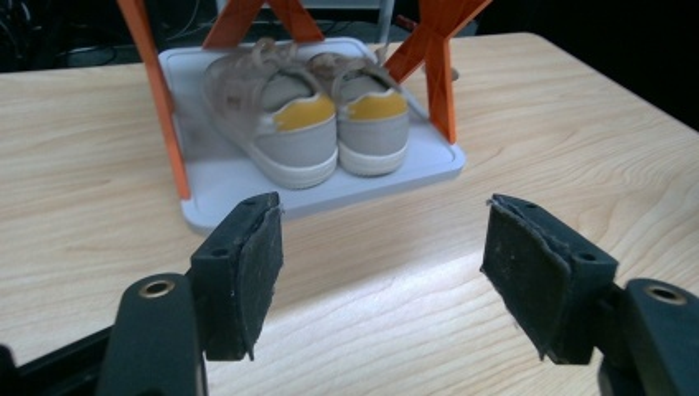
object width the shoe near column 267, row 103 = 8.1 cm
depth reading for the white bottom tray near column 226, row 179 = 27.8 cm
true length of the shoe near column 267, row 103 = 13.0 cm
